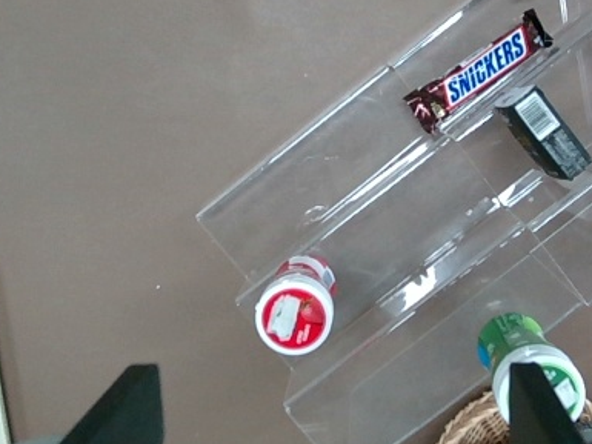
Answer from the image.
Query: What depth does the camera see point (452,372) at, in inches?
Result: The depth is 20.4 inches.
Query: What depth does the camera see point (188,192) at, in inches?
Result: The depth is 24.1 inches.
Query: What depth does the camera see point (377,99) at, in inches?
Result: The depth is 22.5 inches.
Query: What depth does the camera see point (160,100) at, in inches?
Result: The depth is 23.6 inches.
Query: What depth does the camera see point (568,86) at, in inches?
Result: The depth is 21.7 inches.
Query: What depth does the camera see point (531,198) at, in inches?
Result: The depth is 22.2 inches.
